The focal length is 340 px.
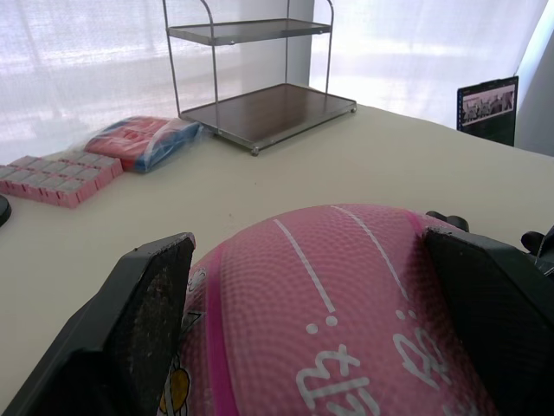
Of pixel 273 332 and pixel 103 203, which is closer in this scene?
pixel 273 332

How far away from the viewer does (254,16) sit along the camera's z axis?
81.3cm

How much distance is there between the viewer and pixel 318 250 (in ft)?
0.30

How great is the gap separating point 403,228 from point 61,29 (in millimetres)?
677

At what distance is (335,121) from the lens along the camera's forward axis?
660mm

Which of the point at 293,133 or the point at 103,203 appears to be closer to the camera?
the point at 103,203

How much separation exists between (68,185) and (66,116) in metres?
0.29

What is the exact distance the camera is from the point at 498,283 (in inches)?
2.70

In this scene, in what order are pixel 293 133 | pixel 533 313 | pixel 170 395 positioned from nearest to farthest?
pixel 533 313 → pixel 170 395 → pixel 293 133

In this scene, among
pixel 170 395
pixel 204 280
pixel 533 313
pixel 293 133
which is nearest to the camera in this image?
pixel 533 313

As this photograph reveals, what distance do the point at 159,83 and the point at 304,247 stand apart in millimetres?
722

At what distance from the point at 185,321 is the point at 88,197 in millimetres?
380

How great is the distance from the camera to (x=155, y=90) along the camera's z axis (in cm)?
71.4

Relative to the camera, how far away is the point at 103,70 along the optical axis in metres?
0.63

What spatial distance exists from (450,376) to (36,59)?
0.71 metres

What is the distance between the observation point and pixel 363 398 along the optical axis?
0.212 feet

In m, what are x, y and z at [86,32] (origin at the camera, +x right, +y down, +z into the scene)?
(-0.334, -0.304, 0.586)

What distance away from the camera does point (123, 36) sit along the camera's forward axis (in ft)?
2.07

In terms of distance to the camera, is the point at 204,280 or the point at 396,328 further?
the point at 204,280

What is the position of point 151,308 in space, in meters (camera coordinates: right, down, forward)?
(-0.027, 0.021, 0.072)

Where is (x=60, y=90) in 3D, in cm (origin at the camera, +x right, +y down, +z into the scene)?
(-38.4, -20.6, 59.4)

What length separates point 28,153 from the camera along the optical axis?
0.59 metres

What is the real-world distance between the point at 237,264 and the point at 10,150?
2.179 ft
